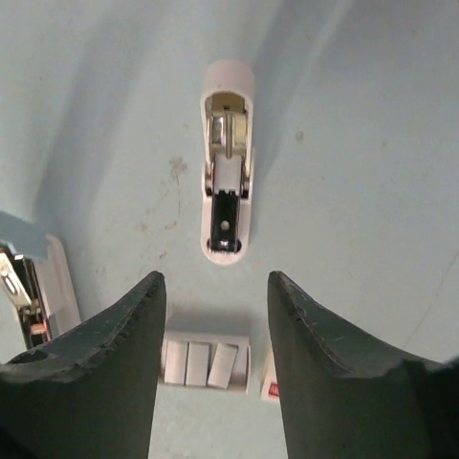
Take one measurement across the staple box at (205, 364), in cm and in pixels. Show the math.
Physical span ≈ 3.2 cm
Opposite edges: (203, 388), (208, 333)
Span in pixels = √((208 − 203)² + (388 − 333)²) = 55 px
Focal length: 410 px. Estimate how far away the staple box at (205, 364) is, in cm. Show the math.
Distance from the camera = focal length × physical span ÷ span in pixels = 410 × 3.2 ÷ 55 = 23.9 cm
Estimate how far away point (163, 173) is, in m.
0.238
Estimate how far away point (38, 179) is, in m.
0.244
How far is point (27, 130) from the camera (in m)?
0.241
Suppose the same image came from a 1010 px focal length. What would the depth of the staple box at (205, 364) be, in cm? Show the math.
Distance from the camera = focal length × physical span ÷ span in pixels = 1010 × 3.2 ÷ 55 = 58.8 cm
